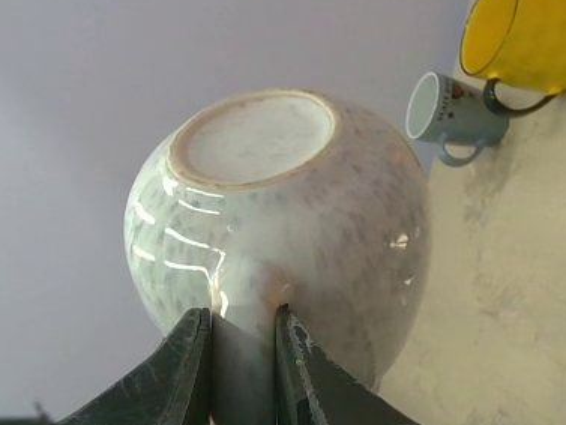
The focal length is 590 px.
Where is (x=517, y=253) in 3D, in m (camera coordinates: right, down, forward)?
(0.216, 0.038, 0.556)

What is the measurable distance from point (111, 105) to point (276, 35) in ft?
0.751

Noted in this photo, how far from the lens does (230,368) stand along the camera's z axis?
124mm

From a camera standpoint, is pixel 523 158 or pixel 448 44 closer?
pixel 523 158

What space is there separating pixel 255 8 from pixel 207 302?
686mm

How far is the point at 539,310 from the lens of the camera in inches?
19.89

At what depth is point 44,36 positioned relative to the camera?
0.719m

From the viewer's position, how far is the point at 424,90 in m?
0.635

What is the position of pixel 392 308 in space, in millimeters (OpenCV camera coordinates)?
(30, 26, 162)

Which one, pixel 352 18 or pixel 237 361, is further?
pixel 352 18

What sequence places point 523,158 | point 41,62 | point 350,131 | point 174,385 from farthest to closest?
point 41,62 → point 523,158 → point 350,131 → point 174,385

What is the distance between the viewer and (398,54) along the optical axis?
0.803 meters

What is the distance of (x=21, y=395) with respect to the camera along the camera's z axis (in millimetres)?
724

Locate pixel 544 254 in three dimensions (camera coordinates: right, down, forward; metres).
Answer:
(0.224, 0.037, 0.516)

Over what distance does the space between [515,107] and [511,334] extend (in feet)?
0.749

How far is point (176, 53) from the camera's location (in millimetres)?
751

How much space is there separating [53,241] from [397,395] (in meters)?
0.470

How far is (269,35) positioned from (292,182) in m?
0.657

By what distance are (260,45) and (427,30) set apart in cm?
22.4

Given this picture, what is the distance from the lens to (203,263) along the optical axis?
147 millimetres

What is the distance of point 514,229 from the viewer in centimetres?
57.1

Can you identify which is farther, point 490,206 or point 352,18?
point 352,18

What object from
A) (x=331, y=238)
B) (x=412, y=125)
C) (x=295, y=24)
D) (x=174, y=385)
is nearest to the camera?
(x=174, y=385)
